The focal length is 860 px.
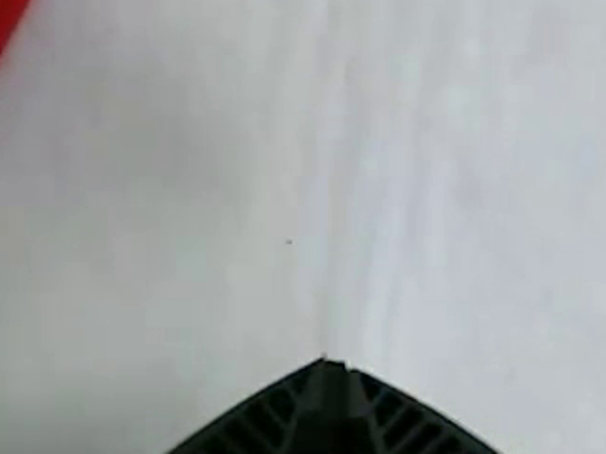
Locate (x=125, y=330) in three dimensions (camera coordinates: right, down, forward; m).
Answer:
(-0.035, 0.021, 0.174)

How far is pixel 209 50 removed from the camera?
158 mm

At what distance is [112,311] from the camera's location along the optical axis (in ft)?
0.570

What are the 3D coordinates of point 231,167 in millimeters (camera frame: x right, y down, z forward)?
(-13, -11, 163)

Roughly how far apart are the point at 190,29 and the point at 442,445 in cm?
8.9

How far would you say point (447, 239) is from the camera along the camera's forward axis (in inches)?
6.31

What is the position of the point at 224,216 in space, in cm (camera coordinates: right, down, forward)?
(-1.5, -0.2, 16.6)

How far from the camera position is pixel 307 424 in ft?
0.377

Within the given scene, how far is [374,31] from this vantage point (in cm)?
15.3

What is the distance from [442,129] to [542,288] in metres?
0.036

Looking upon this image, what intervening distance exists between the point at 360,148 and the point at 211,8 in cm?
3.6

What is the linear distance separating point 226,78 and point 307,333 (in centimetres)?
5.1

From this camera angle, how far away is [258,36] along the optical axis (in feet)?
0.514

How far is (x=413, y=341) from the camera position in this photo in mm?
166

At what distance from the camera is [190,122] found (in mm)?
162

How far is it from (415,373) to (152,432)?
5.6 centimetres

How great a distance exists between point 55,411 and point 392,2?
106mm

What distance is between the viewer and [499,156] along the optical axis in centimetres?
15.5
